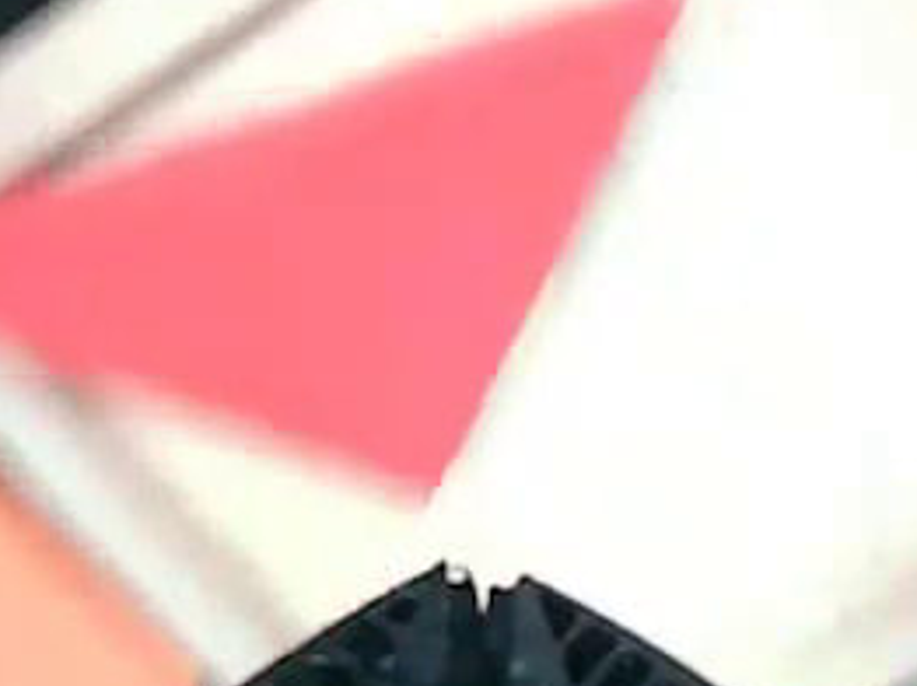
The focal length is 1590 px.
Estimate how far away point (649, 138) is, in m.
0.175
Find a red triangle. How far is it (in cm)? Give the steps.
Location: (323, 271)
Edge pixels: (253, 120), (366, 463)
Apparent size = sqrt((366 - 253)^2 + (463 - 120)^2) = 361 px
Actual size: about 4.2 cm
Depth = focal length * actual size / apparent size = 1590 * 4.2 / 361 = 18.5 cm
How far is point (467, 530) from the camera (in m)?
0.194
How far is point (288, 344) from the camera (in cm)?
18.0
